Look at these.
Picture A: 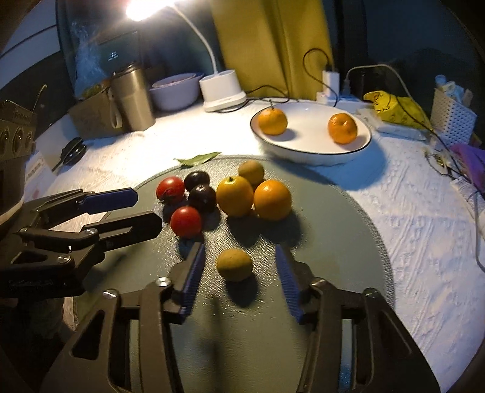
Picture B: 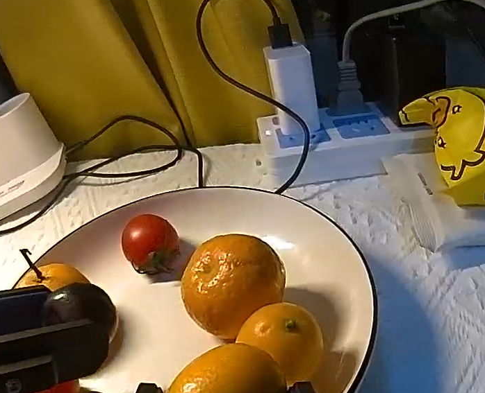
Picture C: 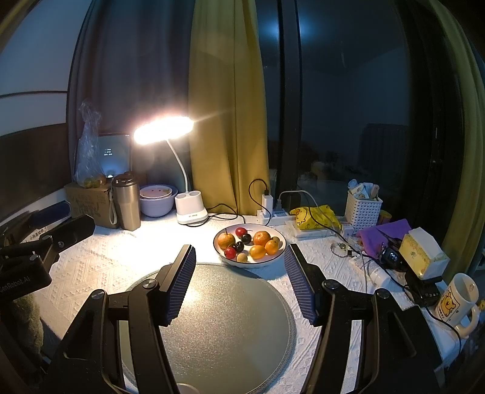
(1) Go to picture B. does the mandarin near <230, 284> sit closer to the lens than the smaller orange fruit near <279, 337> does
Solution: no
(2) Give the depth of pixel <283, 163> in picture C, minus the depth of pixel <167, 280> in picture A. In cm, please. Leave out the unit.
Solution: 55.1
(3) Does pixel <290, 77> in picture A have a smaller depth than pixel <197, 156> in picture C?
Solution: yes
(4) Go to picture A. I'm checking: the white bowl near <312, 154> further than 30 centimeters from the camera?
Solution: no
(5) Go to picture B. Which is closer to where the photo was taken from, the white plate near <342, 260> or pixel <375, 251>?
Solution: white plate near <342, 260>
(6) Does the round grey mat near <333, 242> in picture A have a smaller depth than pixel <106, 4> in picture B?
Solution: yes
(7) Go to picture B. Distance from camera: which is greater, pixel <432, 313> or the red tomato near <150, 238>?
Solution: red tomato near <150, 238>
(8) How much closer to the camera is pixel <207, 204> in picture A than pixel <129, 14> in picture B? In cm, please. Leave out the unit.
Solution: 13.8
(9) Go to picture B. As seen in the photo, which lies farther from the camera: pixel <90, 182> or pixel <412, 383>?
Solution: pixel <90, 182>
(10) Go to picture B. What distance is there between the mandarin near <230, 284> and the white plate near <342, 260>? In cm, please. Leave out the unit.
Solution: 5.4
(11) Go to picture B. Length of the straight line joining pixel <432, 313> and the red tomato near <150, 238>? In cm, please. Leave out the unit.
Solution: 14.2
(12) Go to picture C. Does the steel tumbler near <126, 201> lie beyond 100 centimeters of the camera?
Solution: no
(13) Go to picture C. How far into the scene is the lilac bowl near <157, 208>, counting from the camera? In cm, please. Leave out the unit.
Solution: 57.3
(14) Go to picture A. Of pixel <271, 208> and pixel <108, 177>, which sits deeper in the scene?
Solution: pixel <108, 177>
